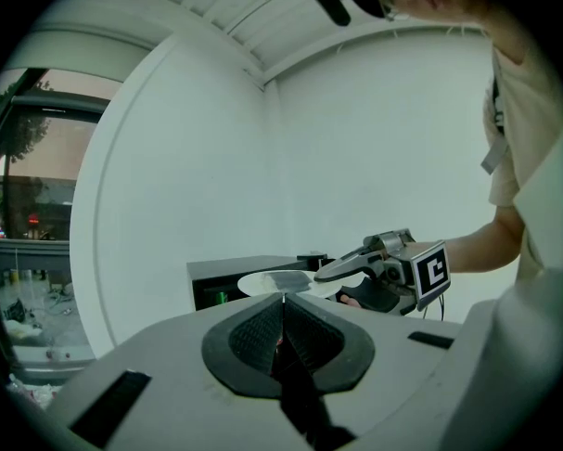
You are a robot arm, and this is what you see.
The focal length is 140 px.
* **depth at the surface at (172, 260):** 424 mm
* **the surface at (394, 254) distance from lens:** 156 mm
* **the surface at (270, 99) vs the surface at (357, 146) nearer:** the surface at (357, 146)
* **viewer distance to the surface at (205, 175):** 568 mm
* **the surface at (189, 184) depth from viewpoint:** 509 mm
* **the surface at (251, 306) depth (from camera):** 83 mm
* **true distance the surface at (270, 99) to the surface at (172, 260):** 1460 mm
